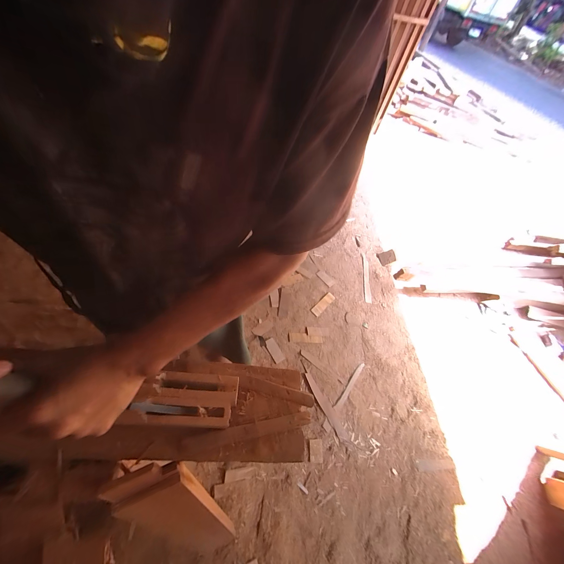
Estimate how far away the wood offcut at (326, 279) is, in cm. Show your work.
Opposite edges: (317, 271), (333, 285)
Real size ~ 13.4 cm
Size in the image = sqrt((333 - 317)**2 + (285 - 271)**2) = 21 px
Focal length ~ 240 px
Distance from the camera = focal length * real size / size in the image = 240 * 13.4 / 21 = 153.1 cm
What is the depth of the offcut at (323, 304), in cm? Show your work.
Opposite edges: (332, 294), (313, 314)
Real size ~ 16.6 cm
Size in the image = sqrt((332 - 313)**2 + (314 - 294)**2) = 28 px
Distance from the camera = focal length * real size / size in the image = 240 * 16.6 / 28 = 142.3 cm
